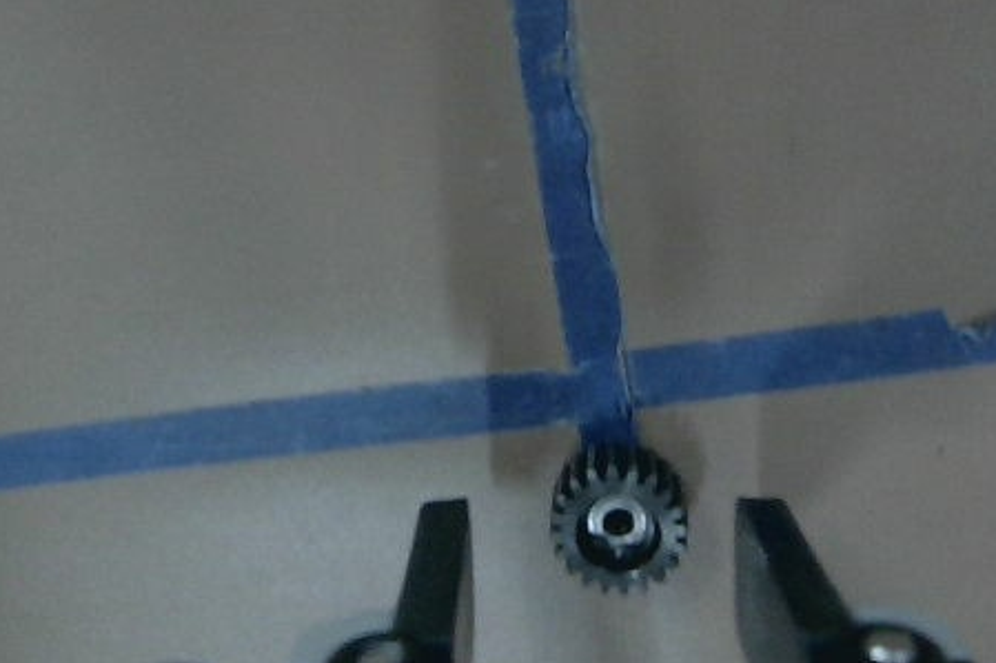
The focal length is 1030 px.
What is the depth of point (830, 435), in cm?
16.8
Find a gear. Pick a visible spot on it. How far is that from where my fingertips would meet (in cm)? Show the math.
Where the fingertips would meet: pixel (601, 562), depth ≈ 16.0 cm
Gear: pixel (617, 502), depth ≈ 16.5 cm
Ahead = object depth - fingertip depth = 16.5 - 16.0 = 0.5 cm
Right of the fingertips ≈ 0.3 cm
Down from the fingertips ≈ -0.8 cm
Distance = sqrt(ahead^2 + right^2 + down^2) = sqrt(0.5^2 + 0.3^2 + (-0.8)^2) = 1.0 cm
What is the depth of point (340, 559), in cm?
17.9
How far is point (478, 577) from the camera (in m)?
0.178
